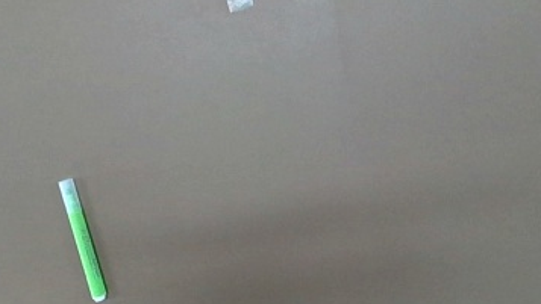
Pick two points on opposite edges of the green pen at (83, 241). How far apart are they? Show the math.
Actual span ≈ 13.2 cm
Opposite edges: (65, 179), (101, 299)
Span in pixels = √((101 − 65)² + (299 − 179)²) = 125 px
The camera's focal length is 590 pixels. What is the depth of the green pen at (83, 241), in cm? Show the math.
Depth = focal length × actual span ÷ span in pixels = 590 × 13.2 ÷ 125 = 62.3 cm
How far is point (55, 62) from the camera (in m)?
0.60
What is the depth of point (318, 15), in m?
0.57
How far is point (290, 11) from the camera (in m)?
0.58
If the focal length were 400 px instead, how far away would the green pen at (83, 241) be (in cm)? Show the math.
Depth = focal length × actual span ÷ span in pixels = 400 × 13.2 ÷ 125 = 42.2 cm
